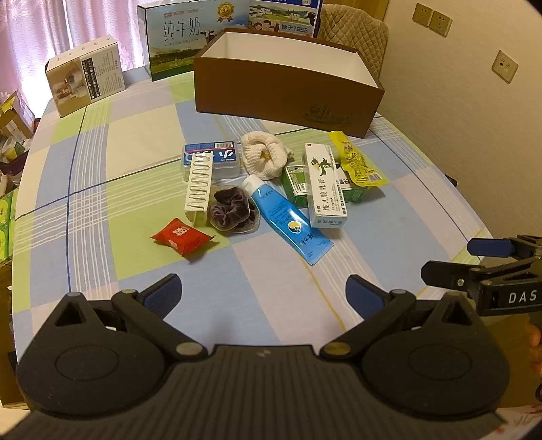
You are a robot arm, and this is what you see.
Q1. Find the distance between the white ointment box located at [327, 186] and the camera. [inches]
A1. 11.7 in

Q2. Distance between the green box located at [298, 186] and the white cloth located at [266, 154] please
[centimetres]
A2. 6.7 cm

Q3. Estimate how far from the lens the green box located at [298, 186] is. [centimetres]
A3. 32.8 cm

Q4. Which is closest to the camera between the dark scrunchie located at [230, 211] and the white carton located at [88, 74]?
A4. the dark scrunchie

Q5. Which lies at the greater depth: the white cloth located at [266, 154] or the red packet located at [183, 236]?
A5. the white cloth

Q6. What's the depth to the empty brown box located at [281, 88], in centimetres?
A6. 40.0 cm

